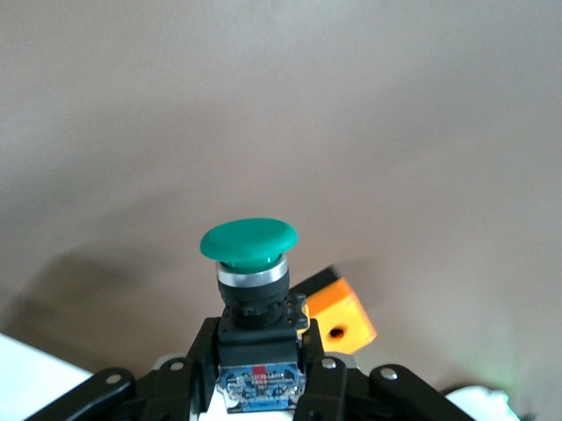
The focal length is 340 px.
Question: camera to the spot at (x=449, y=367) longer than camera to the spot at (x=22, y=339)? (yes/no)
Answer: yes

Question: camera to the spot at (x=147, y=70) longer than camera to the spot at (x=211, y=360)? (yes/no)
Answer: yes

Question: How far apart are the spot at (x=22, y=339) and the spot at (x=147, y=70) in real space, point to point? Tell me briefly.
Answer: ~31.6 cm

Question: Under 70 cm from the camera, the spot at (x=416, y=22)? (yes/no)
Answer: yes

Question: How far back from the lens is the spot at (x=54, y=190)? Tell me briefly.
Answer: Looks like 31.6 cm.

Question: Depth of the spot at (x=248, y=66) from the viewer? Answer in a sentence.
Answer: Its depth is about 31.1 cm.

